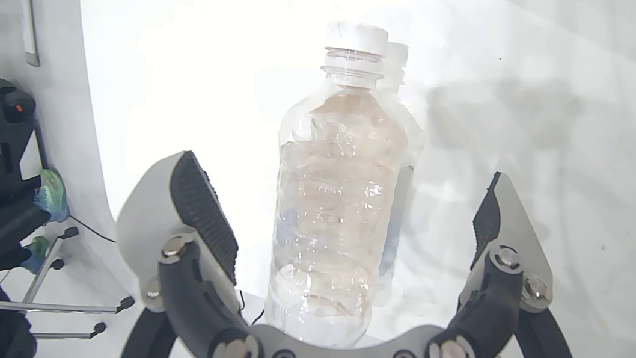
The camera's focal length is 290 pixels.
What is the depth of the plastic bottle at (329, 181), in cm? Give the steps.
Physical span ≈ 6.0 cm
Edge pixels: (279, 171), (392, 195)
Span in pixels = √((392 − 279)² + (195 − 171)²) = 116 px
Distance from the camera = focal length × physical span / span in pixels = 290 × 6.0 / 116 = 15.0 cm
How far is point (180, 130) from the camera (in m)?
0.23
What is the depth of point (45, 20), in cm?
110.3
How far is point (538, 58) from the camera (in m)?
0.14
